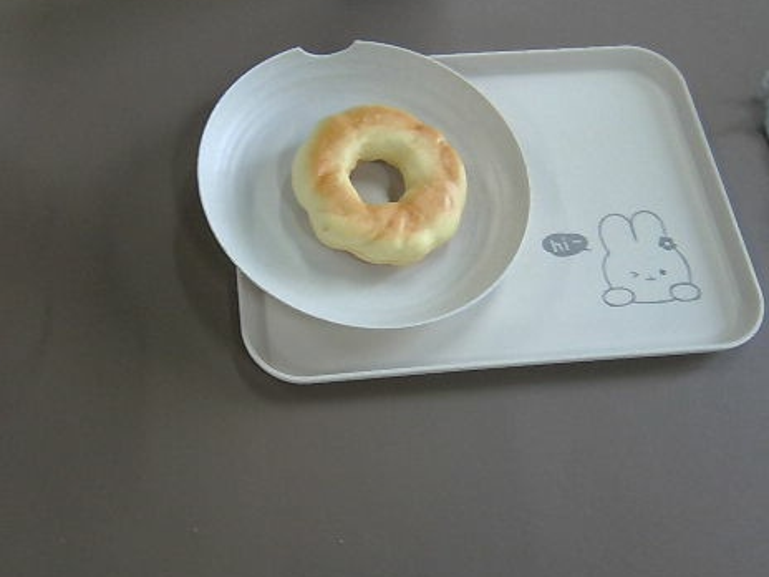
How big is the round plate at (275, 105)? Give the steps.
True size ≈ 20.7 cm
Opposite edges: (202, 203), (526, 169)
Size in pixels = √((526 - 202)² + (203 - 169)²) = 326 px
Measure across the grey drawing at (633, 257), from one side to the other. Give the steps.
True size ≈ 4.9 cm
Opposite edges: (604, 260), (682, 254)
Size in pixels = √((682 - 604)² + (260 - 254)²) = 78 px
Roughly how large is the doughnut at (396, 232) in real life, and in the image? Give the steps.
True size ≈ 10.4 cm
Opposite edges: (297, 151), (462, 217)
Size in pixels = √((462 - 297)² + (217 - 151)²) = 178 px
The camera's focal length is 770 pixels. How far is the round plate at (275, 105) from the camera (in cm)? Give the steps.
Depth = focal length × true size / size in pixels = 770 × 20.7 / 326 = 48.9 cm
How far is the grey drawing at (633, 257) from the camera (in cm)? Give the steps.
Depth = focal length × true size / size in pixels = 770 × 4.9 / 78 = 48.4 cm
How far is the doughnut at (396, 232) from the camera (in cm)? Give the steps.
Depth = focal length × true size / size in pixels = 770 × 10.4 / 178 = 45.0 cm
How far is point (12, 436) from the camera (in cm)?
41.3
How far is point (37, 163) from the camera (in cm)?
48.2
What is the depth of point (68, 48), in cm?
52.0
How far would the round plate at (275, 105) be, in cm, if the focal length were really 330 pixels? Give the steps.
Depth = focal length × true size / size in pixels = 330 × 20.7 / 326 = 21.0 cm
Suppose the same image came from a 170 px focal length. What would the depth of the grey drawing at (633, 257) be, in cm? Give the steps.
Depth = focal length × true size / size in pixels = 170 × 4.9 / 78 = 10.7 cm
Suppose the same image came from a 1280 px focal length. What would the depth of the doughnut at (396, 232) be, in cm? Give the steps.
Depth = focal length × true size / size in pixels = 1280 × 10.4 / 178 = 74.8 cm
